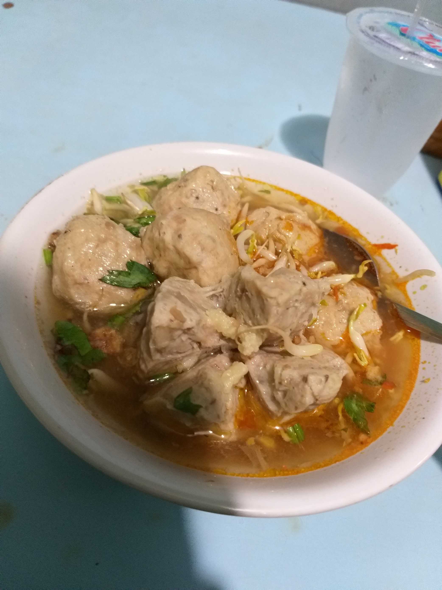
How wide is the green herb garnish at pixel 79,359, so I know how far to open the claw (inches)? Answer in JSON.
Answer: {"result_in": 0.7}
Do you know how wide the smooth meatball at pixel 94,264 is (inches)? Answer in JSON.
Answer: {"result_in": 1.6}
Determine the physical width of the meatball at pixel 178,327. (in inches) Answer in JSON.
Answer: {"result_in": 1.5}
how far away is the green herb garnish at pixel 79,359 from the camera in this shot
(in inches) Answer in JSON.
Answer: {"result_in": 7.0}
